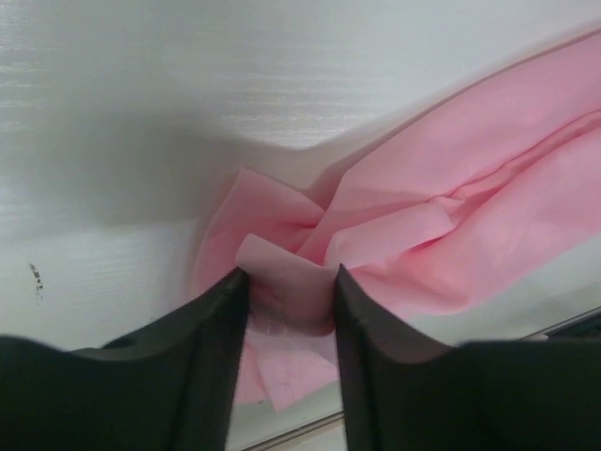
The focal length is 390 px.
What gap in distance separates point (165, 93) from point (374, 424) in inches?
4.86

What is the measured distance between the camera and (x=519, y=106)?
0.680ft

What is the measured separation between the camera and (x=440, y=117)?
0.194 metres

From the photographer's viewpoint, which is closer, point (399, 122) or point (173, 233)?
point (173, 233)

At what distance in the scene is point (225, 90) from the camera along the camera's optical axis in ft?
0.478

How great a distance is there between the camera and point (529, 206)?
0.723 ft

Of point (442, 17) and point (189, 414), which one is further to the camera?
point (442, 17)

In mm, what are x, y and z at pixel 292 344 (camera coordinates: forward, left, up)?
(159, 3, -48)

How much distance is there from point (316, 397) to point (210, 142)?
0.201 metres

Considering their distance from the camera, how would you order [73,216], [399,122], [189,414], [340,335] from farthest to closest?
1. [399,122]
2. [73,216]
3. [340,335]
4. [189,414]

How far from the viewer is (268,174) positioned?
0.561 ft

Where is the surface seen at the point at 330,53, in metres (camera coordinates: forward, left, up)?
(0.157, -0.012, 0.070)

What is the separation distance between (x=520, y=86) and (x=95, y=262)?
22.3 centimetres

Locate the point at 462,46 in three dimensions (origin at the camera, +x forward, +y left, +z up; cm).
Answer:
(18.6, -7.8, 8.7)

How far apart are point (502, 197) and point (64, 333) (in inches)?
8.83

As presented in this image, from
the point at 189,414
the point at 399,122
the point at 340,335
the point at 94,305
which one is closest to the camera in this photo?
the point at 189,414

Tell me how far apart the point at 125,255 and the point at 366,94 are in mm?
124

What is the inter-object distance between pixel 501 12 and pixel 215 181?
0.527 ft

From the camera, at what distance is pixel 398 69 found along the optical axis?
176 mm

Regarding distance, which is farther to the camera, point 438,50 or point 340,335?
point 438,50

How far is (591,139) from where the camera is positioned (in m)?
0.226

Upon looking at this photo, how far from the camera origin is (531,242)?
0.231m

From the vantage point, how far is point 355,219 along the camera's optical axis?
18.3 cm
